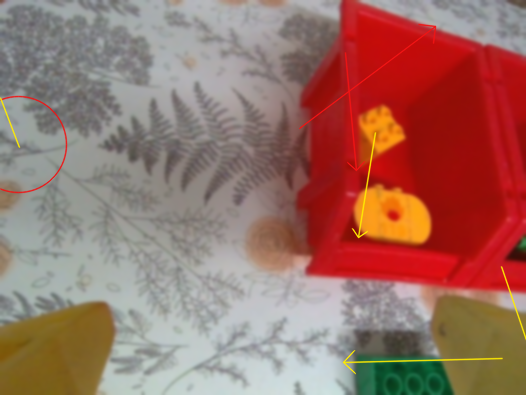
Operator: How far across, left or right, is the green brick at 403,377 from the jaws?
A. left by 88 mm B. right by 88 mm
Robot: B
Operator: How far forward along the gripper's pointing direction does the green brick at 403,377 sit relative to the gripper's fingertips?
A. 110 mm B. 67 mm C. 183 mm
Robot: B
